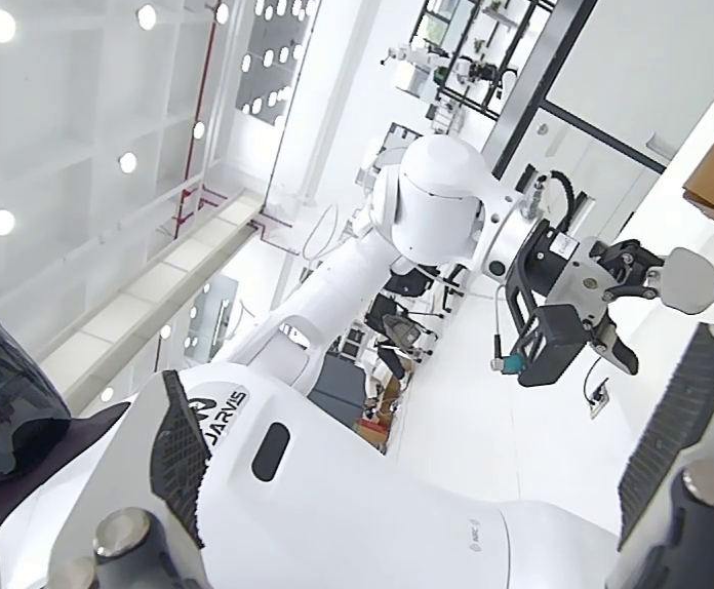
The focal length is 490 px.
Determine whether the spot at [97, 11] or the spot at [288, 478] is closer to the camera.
Going with the spot at [288, 478].

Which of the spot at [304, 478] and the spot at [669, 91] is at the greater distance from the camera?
The more distant is the spot at [669, 91].

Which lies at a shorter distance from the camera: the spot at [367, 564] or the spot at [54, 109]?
That would be the spot at [367, 564].

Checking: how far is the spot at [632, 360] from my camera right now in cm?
Around 40.5 cm.

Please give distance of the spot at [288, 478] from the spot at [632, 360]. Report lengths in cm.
33.0 cm or so.

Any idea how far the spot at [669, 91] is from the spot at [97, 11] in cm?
586.0 cm

